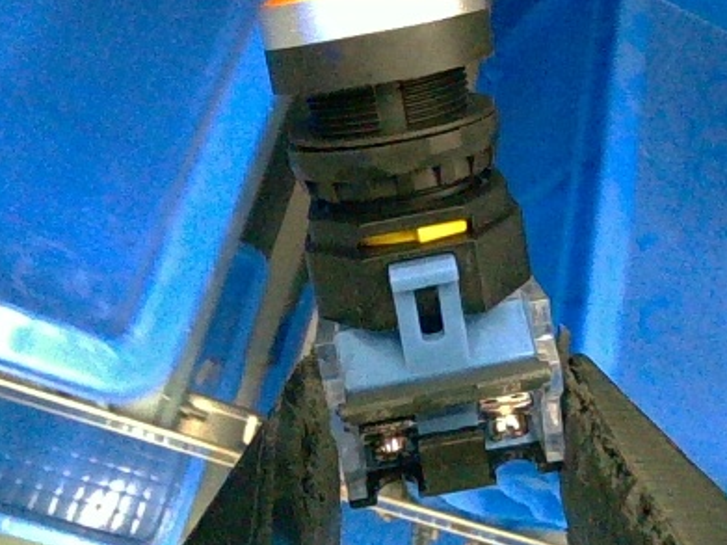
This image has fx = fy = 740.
Camera-to-spot at 690,505 range? approx. 70 mm
I need to know: is the spot at 350,266 over 40 mm from the camera? True or false? true
i need the depth for the spot at 491,116 approx. 87 mm
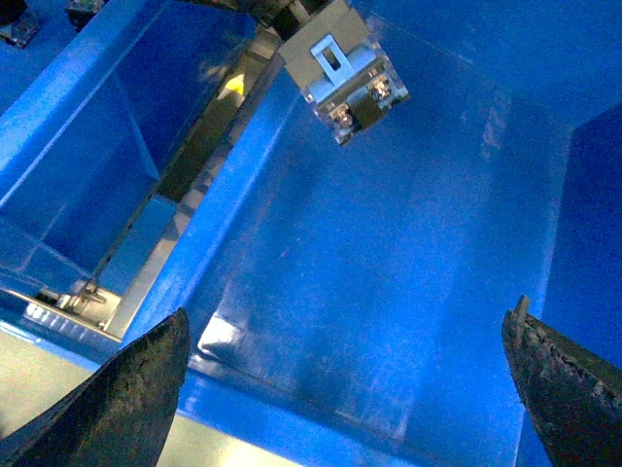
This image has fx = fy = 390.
Camera-to-spot at 138,352 range? approx. 81 mm
I need to know: is the spot at 179,328 over 70 mm from the camera? True or false? true
i need the depth for the spot at 410,235 approx. 370 mm
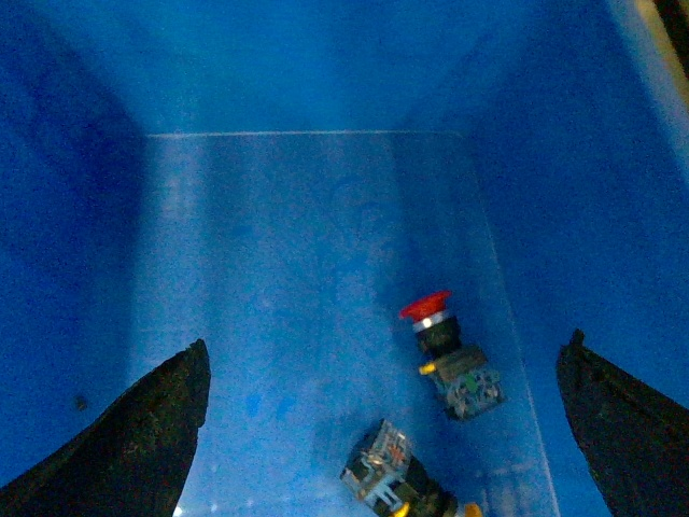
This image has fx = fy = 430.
Camera-to-spot at 488,95 range? approx. 319 mm
I need to know: is the spot at 265,332 over 170 mm from the camera? True or false? true
i need the depth for the spot at 492,439 approx. 275 mm
